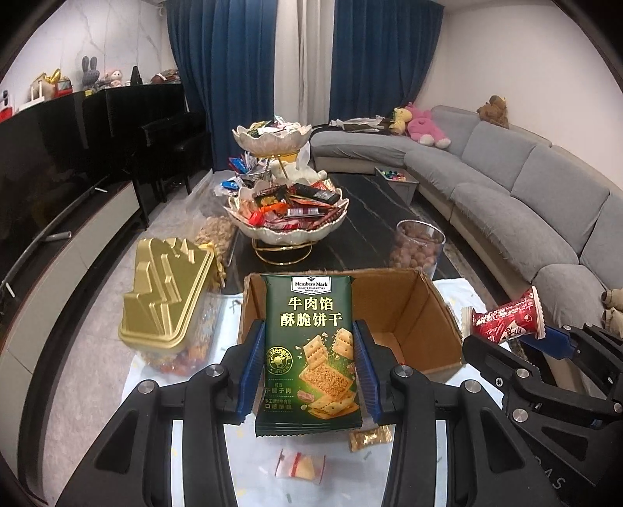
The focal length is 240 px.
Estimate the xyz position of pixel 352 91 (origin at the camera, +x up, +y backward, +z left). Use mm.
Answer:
(1859, -2056, -475)

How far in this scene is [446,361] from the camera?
0.774ft

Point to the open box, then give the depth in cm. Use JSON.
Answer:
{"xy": [409, 312], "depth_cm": 33.9}

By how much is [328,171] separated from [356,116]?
996 millimetres

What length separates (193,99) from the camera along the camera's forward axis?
192.8 centimetres

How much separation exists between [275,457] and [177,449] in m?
0.141

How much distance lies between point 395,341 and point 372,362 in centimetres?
33.1

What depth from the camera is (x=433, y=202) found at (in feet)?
4.679

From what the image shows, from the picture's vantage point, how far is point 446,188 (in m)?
1.206

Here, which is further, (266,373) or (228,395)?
(266,373)

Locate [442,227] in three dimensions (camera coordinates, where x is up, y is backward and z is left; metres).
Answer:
(0.258, -1.439, -0.915)

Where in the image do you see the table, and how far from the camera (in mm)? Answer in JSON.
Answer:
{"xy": [374, 218], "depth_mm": 722}

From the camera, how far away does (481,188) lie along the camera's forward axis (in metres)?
1.002

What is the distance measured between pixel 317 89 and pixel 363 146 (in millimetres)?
1043

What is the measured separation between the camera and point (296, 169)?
0.796 metres

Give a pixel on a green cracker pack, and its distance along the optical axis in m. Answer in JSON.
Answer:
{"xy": [310, 351], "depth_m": 0.110}

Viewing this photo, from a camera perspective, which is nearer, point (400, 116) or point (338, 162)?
point (338, 162)

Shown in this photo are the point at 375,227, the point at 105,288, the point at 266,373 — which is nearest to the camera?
the point at 266,373

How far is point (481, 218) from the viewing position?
2.999 feet

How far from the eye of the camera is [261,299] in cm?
31.5
